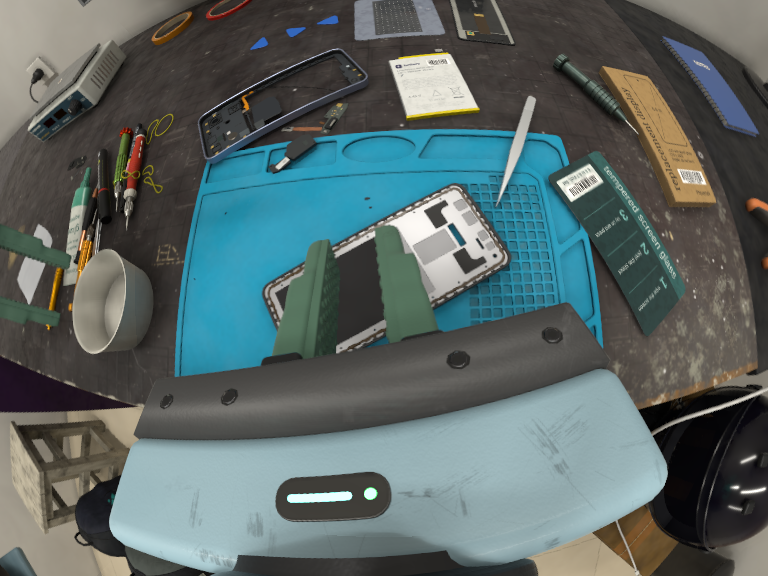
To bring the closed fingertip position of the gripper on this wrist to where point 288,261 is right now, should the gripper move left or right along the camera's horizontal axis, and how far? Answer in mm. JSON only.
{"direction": "left", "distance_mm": 56}

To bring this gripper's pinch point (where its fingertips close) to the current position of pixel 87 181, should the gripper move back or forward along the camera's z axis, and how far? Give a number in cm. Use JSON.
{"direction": "forward", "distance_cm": 11.4}

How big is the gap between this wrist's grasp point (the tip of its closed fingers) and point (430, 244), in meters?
0.077

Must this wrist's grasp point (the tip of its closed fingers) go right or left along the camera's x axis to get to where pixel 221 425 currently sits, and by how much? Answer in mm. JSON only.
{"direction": "left", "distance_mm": 21}

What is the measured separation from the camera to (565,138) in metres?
0.232

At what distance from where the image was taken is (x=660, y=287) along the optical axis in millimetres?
193

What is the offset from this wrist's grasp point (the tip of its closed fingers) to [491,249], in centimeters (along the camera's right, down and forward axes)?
(8.7, -0.8, 5.6)

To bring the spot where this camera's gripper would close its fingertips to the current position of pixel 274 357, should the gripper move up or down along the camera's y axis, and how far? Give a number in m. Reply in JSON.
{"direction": "down", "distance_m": 0.037}

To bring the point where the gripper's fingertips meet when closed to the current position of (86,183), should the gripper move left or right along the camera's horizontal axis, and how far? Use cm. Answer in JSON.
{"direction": "left", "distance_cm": 36.9}

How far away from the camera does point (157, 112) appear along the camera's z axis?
0.966 feet

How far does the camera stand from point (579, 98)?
0.797 feet

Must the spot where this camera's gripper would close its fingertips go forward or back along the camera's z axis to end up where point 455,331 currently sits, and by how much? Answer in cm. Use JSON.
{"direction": "back", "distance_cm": 8.5}

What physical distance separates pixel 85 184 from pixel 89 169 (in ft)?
0.077

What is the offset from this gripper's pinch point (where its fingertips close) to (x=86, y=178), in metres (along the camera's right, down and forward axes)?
(-0.373, -0.124, 0.113)

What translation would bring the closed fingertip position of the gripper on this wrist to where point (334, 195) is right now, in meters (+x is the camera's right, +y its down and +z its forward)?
(-0.024, -0.052, 0.081)

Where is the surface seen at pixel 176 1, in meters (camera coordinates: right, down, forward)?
(-0.433, -0.597, 0.361)

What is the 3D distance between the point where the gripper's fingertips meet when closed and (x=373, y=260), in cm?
6.2

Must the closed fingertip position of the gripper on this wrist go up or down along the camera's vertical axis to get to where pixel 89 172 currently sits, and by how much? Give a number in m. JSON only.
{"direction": "up", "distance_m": 0.133}
